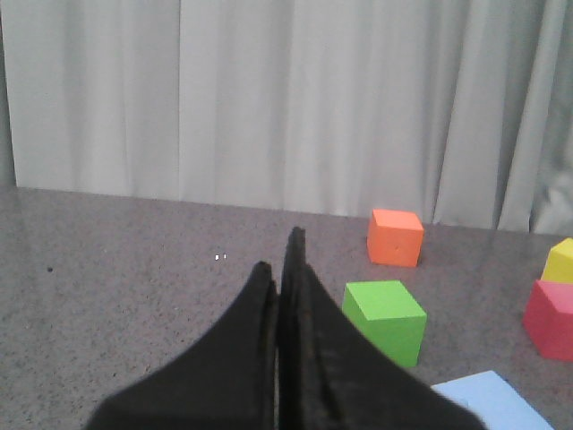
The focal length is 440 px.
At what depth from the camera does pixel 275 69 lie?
2.263 ft

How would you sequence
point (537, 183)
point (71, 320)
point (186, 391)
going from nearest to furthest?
point (186, 391) < point (71, 320) < point (537, 183)

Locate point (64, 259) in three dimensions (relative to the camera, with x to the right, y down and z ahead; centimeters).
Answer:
(-28.8, 8.3, 57.3)

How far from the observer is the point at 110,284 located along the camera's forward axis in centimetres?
52.8

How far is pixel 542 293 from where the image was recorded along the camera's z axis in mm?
476

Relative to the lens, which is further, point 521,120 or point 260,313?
point 521,120

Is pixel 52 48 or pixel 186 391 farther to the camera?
pixel 52 48

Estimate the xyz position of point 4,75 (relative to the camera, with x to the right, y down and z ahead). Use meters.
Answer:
(-0.461, -0.194, 0.719)

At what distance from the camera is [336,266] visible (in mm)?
602

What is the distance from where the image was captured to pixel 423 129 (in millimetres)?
708

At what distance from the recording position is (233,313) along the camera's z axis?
0.304 feet

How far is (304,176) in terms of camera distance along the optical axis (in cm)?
75.0

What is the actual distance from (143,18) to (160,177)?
0.838 ft

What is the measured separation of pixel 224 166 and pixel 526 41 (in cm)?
50.3

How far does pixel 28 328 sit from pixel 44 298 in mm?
49

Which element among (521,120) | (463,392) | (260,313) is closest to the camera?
(260,313)

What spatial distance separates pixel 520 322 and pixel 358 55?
1.403ft

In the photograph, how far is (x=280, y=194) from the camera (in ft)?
2.504

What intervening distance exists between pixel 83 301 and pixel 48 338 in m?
0.062

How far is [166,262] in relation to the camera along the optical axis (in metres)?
0.583

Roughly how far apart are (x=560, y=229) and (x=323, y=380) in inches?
32.56

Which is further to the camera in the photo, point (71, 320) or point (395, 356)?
point (71, 320)

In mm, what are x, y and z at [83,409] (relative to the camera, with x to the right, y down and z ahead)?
(-167, 177, 364)
